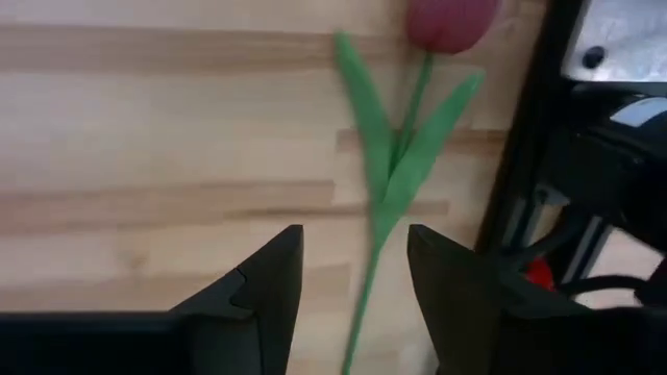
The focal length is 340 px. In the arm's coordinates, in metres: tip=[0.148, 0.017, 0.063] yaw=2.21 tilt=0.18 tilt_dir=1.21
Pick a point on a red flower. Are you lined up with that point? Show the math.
Red flower: pixel (448, 22)
Spot straight below the gripper: (338, 152)
Gap right in the picture ≈ 0.041 m
Gap up in the picture ≈ 0.060 m
Picture right, in the arm's axes = (cos(yaw), sin(yaw)) = (cos(2.21), sin(2.21)) = (-0.597, 0.803)
Picture up, in the arm's axes = (-sin(yaw), cos(yaw)) = (-0.803, -0.597)
Move = gap right * picture right + gap up * picture up = 0.041 * (-0.597, 0.803) + 0.060 * (-0.803, -0.597) = (-0.073, -0.003) m
Goal = tip + move = (0.148, 0.017) + (-0.073, -0.003) = (0.075, 0.014) m
Distance to move = sqrt((-0.073)^2 + (-0.003)^2) = 0.073 m
Lined up (within 0.02 m)? 0.073 >= 0.02, so no
